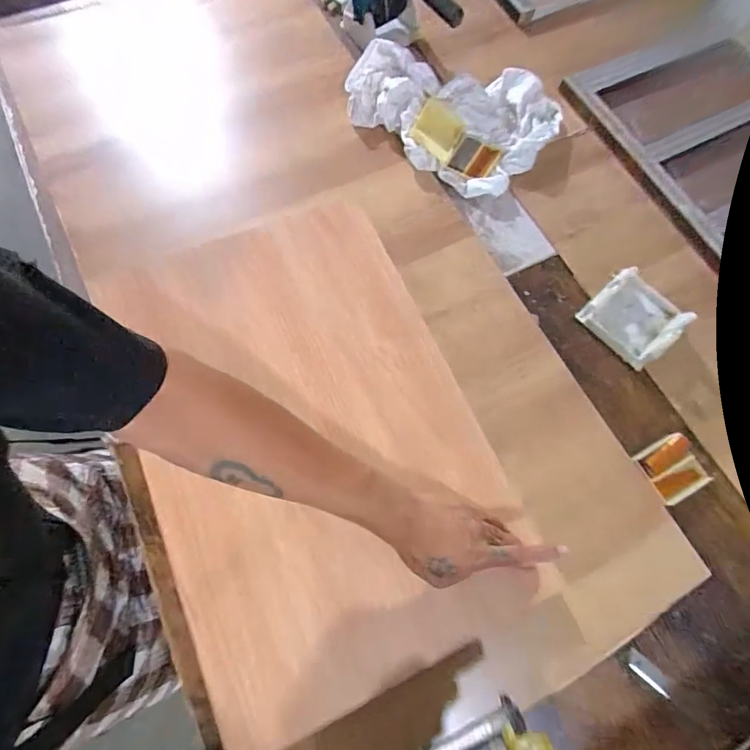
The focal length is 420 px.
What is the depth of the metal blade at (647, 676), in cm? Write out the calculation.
Endpoints: (628, 658), (670, 694)
True size ≈ 6.2 cm
Size in the image = √((670 − 628)² + (694 − 658)²) = 55 px
Distance from the camera = focal length × true size / size in the image = 420 × 6.2 / 55 = 47.3 cm
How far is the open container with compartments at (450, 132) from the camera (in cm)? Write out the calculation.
Endpoints: (418, 112), (489, 174)
True size ≈ 14.8 cm
Size in the image = √((489 − 418)² + (174 − 112)²) = 94 px
Distance from the camera = focal length × true size / size in the image = 420 × 14.8 / 94 = 66.1 cm
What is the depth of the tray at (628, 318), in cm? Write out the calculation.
Endpoints: (603, 287), (671, 347)
True size ≈ 12.6 cm
Size in the image = √((671 − 603)² + (347 − 287)²) = 91 px
Distance from the camera = focal length × true size / size in the image = 420 × 12.6 / 91 = 58.2 cm
